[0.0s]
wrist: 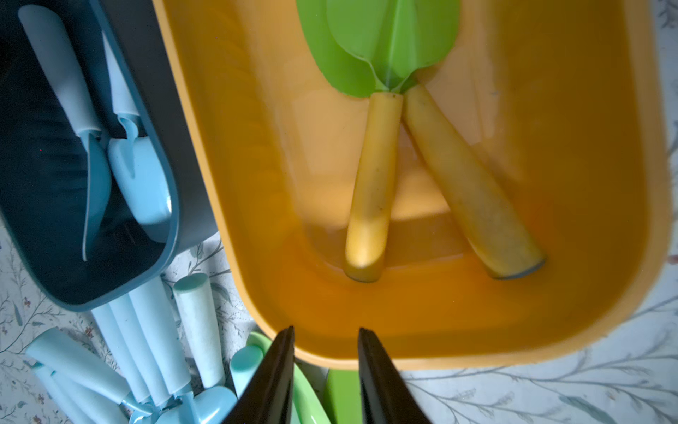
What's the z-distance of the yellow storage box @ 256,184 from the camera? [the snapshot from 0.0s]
14.5 centimeters

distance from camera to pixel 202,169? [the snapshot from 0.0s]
11.7 centimeters

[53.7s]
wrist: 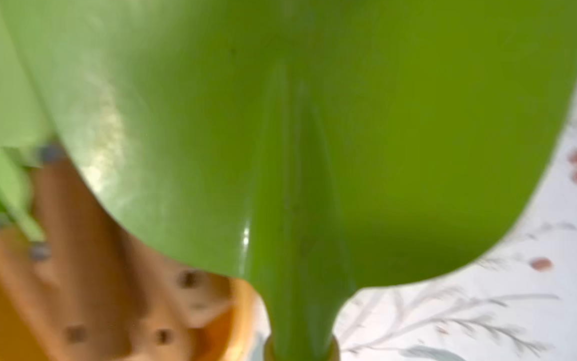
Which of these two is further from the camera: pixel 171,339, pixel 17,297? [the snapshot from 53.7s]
pixel 17,297

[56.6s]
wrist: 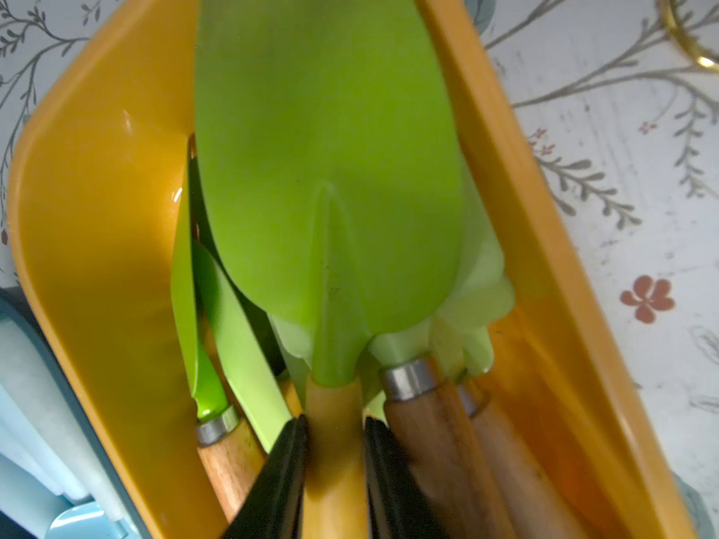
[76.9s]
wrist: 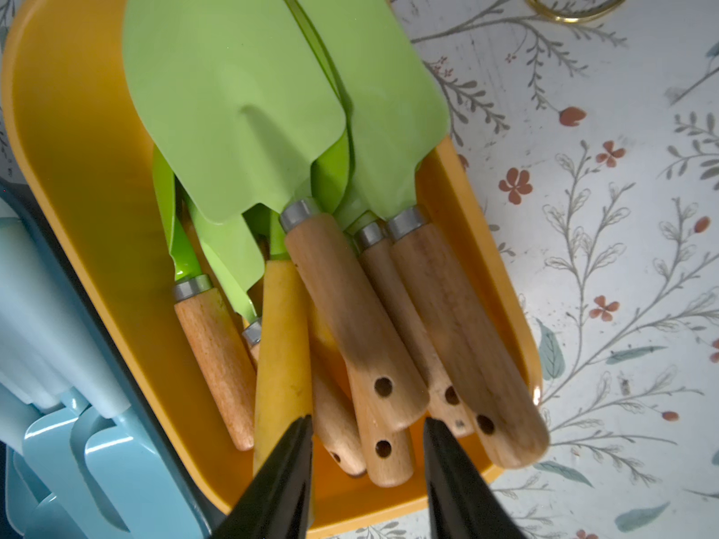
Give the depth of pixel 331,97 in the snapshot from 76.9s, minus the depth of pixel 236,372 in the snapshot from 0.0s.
-6.9 centimeters

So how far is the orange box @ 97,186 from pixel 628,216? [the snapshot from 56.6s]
20.7 centimeters

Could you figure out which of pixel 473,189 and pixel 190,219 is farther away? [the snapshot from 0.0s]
pixel 190,219

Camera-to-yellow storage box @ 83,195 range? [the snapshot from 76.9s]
14.8 centimeters

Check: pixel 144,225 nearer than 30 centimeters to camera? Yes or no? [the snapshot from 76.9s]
yes

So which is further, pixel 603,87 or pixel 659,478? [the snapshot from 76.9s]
pixel 659,478

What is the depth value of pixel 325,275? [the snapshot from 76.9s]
11.6 centimeters

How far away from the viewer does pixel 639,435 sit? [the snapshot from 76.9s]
16.9 centimeters

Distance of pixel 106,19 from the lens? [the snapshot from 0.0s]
12.0 centimeters

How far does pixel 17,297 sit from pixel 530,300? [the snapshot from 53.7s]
25.6 centimeters

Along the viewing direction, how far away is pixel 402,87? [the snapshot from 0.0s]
12.7 centimeters

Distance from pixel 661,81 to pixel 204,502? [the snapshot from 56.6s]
23.0 centimeters

